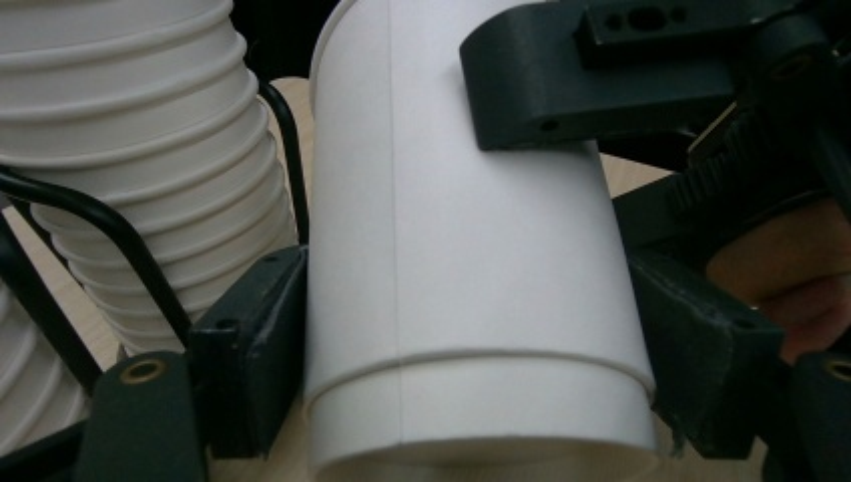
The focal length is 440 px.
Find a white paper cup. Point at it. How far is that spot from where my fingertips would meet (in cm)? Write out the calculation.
Where the fingertips would meet: pixel (462, 270), depth ≈ 11.4 cm
White paper cup: pixel (480, 374), depth ≈ 6.3 cm
Ahead = object depth - fingertip depth = 6.3 - 11.4 = -5.1 cm
Right of the fingertips ≈ -0.2 cm
Down from the fingertips ≈ 1.2 cm
Distance = √(ahead² + right² + down²) = √((-5.1)² + (-0.2)² + 1.2²) = 5.2 cm
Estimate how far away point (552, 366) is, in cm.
6.4
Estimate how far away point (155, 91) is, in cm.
11.9
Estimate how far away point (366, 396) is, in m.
0.067
